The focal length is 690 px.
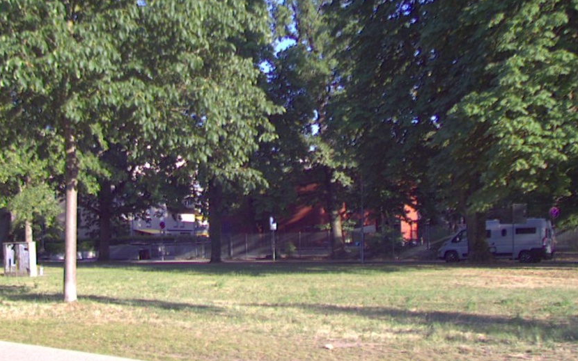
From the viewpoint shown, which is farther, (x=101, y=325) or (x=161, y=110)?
(x=161, y=110)

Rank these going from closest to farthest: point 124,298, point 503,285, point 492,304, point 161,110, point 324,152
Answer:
1. point 161,110
2. point 492,304
3. point 124,298
4. point 503,285
5. point 324,152

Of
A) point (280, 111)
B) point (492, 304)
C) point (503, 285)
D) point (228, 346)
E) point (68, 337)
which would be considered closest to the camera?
point (228, 346)

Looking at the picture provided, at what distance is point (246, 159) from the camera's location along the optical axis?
1371 centimetres

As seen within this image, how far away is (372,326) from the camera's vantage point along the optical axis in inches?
394

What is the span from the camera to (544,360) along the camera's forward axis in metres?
6.88

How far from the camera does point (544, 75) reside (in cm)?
1806

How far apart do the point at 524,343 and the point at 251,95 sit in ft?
19.3

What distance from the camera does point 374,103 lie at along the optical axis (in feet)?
110

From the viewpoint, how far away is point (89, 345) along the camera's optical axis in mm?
8605

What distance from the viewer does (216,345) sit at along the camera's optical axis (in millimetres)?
8175

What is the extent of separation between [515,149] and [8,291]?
13993 mm

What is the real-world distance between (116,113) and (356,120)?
19.2 metres

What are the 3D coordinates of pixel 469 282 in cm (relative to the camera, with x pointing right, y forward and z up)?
(460, 1865, -259)

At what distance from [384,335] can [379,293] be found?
23.1 feet

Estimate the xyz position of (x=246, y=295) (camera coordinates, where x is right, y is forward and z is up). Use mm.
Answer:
(-1012, 16328, -2648)

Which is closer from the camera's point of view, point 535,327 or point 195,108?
point 535,327

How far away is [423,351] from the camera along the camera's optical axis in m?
7.53

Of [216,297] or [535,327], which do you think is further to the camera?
[216,297]

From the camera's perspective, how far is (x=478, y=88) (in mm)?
22831

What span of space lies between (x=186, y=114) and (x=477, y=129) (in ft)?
33.7

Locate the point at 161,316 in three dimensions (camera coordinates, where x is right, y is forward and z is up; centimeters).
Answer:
(-211, 1117, -218)

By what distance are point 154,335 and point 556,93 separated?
12976 millimetres
